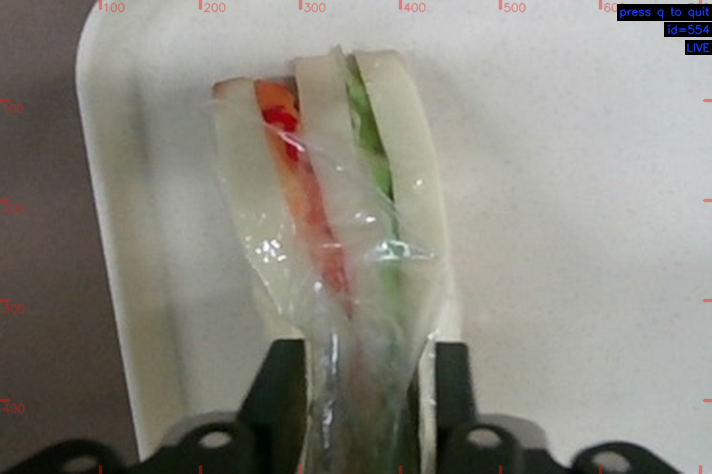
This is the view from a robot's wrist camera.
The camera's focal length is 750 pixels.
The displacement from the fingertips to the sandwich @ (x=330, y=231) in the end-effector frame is 0.9 centimetres to the left, 3.2 centimetres up and 0.6 centimetres forward.
